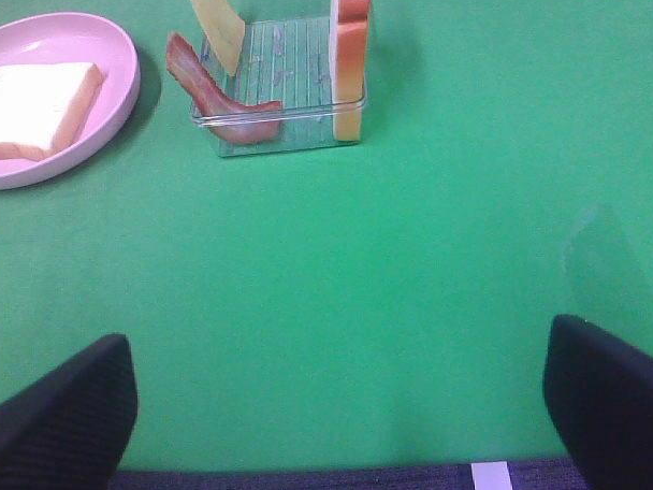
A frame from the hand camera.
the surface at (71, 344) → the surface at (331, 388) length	17.7 cm
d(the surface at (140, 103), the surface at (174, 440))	29.5 cm
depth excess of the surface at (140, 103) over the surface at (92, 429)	37.5 cm
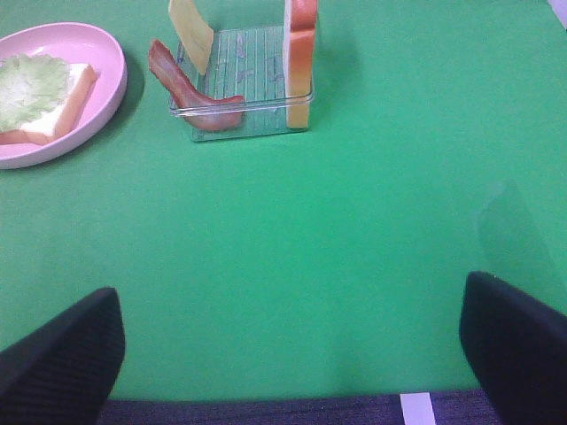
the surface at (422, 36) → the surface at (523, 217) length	23.6 cm
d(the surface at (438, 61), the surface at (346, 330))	30.1 cm
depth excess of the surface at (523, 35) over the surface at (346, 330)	15.1 cm
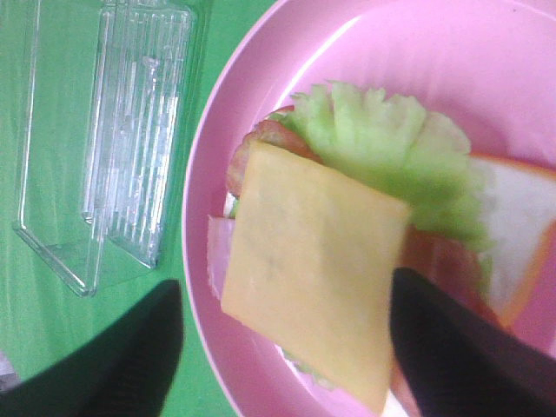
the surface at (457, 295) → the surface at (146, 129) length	23.2 cm
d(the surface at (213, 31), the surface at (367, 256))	16.6 cm
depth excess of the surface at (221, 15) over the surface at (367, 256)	9.2 cm
